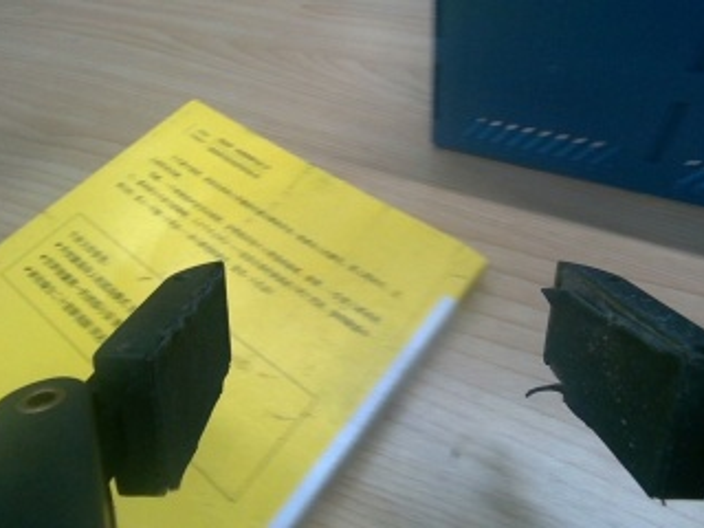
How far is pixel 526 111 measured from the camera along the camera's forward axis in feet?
0.594

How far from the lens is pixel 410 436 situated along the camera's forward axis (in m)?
0.138

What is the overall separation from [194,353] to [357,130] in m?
0.172

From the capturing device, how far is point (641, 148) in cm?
17.1

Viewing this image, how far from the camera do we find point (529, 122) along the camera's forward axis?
18.4 centimetres

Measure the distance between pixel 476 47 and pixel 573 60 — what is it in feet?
0.109

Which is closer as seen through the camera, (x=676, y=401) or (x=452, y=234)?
(x=676, y=401)

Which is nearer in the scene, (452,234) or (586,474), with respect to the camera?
(586,474)

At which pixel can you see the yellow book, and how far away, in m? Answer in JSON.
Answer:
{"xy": [122, 260], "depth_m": 0.165}

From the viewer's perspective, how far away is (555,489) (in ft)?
0.412

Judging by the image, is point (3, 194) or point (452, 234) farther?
point (3, 194)

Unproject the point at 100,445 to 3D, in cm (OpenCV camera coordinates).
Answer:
(-3.2, 2.3, 6.0)

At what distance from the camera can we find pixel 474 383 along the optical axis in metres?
0.146

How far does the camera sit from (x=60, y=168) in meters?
0.239

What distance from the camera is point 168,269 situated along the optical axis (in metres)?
0.162

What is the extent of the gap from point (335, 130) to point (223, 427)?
15.1 cm

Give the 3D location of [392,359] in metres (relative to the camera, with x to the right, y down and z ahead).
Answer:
(0.012, 0.028, 0.139)

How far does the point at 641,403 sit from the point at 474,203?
0.130 metres
